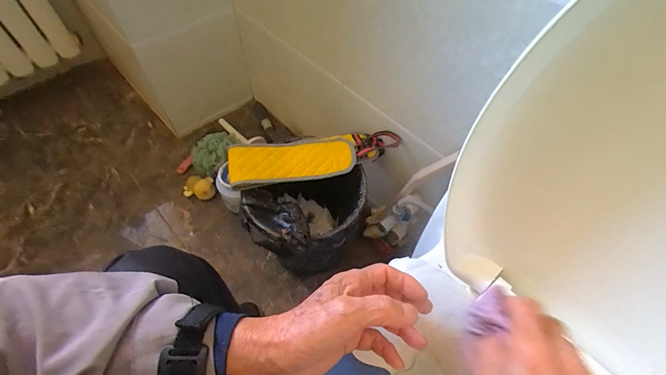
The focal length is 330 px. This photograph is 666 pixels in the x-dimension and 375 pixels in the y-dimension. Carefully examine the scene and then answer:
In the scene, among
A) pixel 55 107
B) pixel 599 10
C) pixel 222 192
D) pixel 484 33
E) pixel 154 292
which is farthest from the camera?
pixel 55 107

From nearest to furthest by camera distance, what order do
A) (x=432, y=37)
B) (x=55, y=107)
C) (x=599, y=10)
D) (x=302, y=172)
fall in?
(x=599, y=10) < (x=432, y=37) < (x=302, y=172) < (x=55, y=107)

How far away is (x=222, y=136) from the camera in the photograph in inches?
36.25

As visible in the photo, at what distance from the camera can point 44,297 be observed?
0.259 meters

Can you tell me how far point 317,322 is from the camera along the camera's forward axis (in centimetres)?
25.3

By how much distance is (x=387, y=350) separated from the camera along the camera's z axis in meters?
0.298

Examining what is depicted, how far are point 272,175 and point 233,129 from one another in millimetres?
377

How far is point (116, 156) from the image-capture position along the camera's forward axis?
1.006 meters

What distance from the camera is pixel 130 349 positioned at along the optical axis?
248mm

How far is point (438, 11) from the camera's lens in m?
0.462

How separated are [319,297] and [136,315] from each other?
5.63 inches

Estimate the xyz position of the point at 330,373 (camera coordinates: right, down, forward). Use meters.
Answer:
(-0.003, 0.182, 0.325)

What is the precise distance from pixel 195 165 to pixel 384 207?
1.767 feet

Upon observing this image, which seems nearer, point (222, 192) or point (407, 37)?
point (407, 37)

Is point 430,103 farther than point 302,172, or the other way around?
point 302,172

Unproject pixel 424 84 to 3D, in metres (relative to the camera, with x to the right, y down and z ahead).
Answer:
(0.151, -0.170, 0.549)

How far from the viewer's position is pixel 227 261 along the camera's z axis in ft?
2.735

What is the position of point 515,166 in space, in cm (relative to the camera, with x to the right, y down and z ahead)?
(16.0, -1.8, 29.1)

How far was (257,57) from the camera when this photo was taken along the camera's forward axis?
1.069 m

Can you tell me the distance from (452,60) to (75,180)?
107.3 centimetres

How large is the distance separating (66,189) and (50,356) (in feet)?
2.949

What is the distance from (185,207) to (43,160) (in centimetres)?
51.9

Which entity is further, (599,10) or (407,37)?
(407,37)
